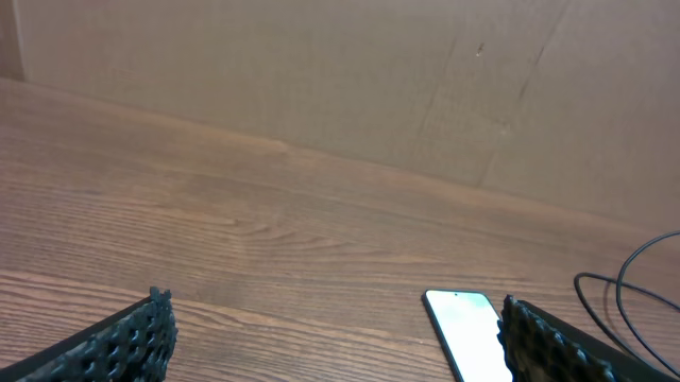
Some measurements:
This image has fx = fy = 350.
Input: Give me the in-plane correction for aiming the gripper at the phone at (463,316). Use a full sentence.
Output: Aligning the claw with the phone at (463,316) in the gripper frame takes 0.120 m right and 0.186 m down.
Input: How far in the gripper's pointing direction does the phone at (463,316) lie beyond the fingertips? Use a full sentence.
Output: Moving straight along its axis, the tool tip reaches the level of the phone at (463,316) after 0.178 m.
